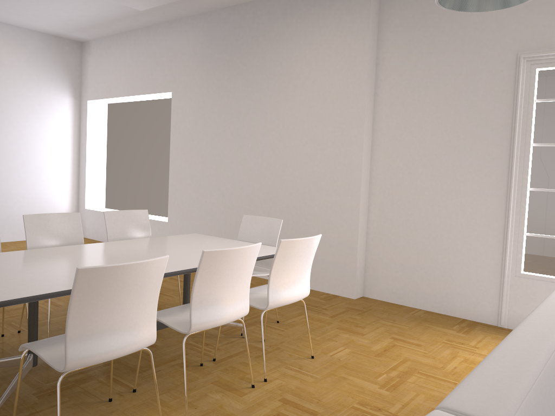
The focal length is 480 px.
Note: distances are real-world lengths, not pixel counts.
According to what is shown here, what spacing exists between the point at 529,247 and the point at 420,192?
1124mm

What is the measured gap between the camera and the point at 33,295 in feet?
7.46

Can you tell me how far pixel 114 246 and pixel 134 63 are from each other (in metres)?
4.77

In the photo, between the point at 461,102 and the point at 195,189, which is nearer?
the point at 461,102

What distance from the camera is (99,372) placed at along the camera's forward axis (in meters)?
3.13

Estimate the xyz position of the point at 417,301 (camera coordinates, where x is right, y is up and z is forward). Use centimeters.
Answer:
(145, -108, 499)

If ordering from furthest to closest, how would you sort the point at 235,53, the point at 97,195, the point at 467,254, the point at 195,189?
1. the point at 97,195
2. the point at 195,189
3. the point at 235,53
4. the point at 467,254

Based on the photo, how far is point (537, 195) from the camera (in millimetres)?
4326

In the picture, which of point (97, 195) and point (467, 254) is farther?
point (97, 195)

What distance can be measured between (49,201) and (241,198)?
409 centimetres

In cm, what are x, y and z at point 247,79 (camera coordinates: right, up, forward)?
(-38, 152, 616)

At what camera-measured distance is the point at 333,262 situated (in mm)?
5411

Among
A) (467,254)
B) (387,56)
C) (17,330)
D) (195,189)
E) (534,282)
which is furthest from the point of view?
(195,189)

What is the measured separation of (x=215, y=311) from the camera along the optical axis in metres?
2.71

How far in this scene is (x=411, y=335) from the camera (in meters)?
4.13

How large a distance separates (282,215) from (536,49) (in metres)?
3.14

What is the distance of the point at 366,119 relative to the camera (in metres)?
5.17

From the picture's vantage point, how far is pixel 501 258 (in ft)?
14.7

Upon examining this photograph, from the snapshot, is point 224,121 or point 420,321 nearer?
point 420,321

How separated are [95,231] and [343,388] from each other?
6537 mm

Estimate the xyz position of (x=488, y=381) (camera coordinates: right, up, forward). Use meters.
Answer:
(0.54, -0.47, 1.22)

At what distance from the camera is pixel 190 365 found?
130 inches

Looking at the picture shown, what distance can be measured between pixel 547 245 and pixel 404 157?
1.56 m
